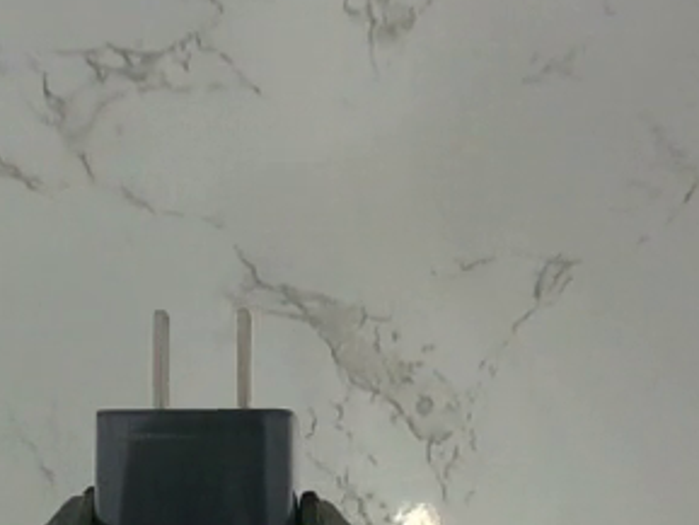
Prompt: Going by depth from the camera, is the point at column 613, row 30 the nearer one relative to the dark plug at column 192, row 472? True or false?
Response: false

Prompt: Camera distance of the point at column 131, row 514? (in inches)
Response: It's 5.1 inches away.

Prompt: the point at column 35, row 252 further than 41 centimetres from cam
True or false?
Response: false

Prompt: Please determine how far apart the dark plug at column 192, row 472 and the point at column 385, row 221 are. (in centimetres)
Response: Approximately 11.8 centimetres.

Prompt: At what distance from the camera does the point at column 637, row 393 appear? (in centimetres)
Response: It's roughly 23.7 centimetres from the lens.

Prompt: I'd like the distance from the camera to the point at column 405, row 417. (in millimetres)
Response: Its depth is about 234 millimetres.

